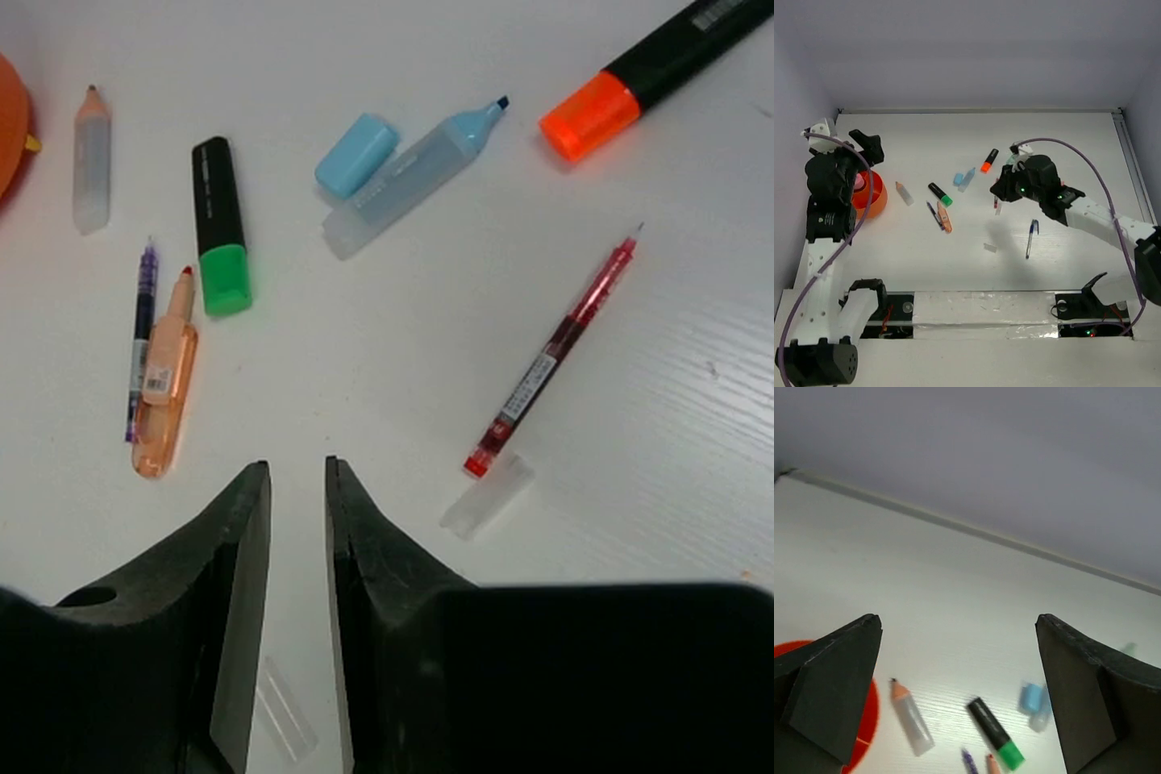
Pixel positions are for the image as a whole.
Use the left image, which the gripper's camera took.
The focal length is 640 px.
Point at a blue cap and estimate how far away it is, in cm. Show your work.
Position in the image: (356, 153)
Edges: (324, 192), (387, 122)
Apparent size = sqrt((387 - 324)^2 + (192 - 122)^2) = 94 px
Physical size: about 4.4 cm
Distance from the camera = focal length * physical size / apparent size = 640 * 4.4 / 94 = 30.0 cm
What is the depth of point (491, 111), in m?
0.288
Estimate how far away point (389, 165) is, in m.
0.311
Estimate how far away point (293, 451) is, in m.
0.311
